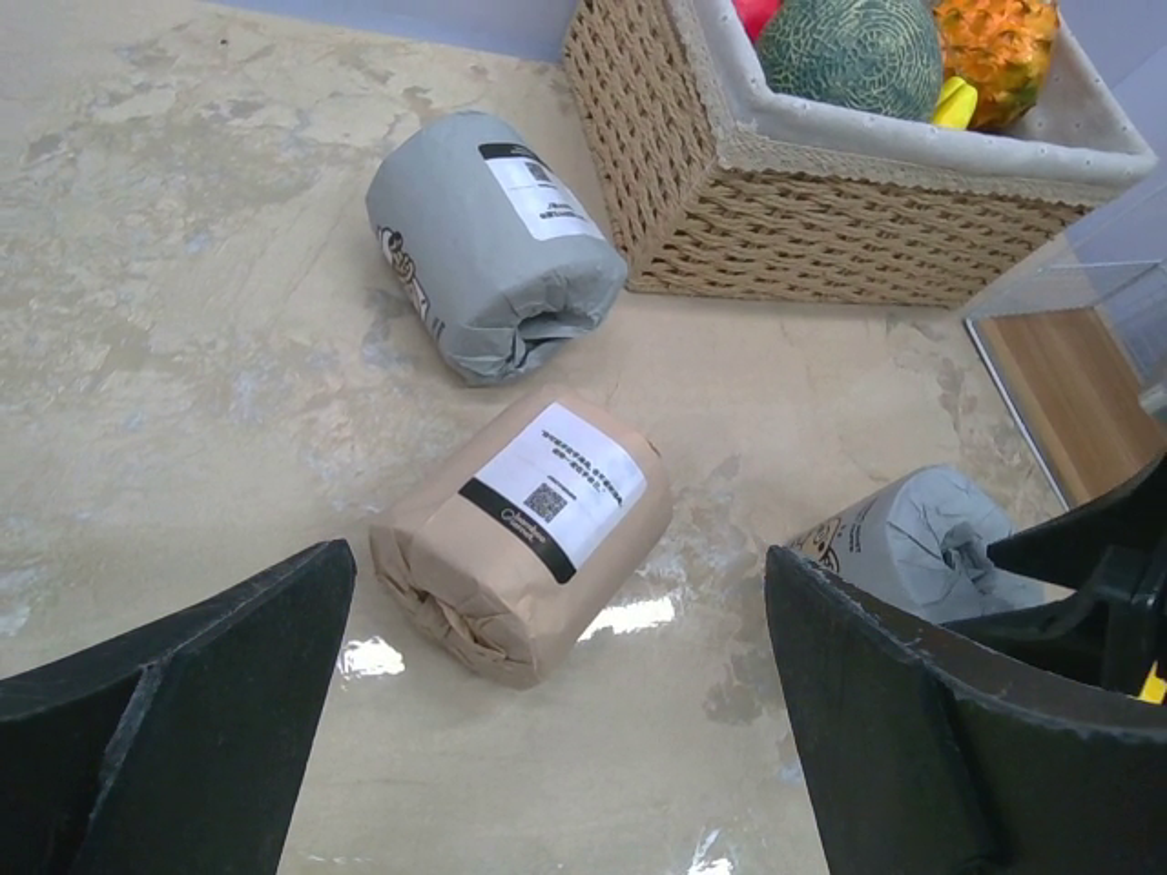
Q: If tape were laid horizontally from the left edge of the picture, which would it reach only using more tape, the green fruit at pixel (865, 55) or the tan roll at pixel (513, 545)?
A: the green fruit
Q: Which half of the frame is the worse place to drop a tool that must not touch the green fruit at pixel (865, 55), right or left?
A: right
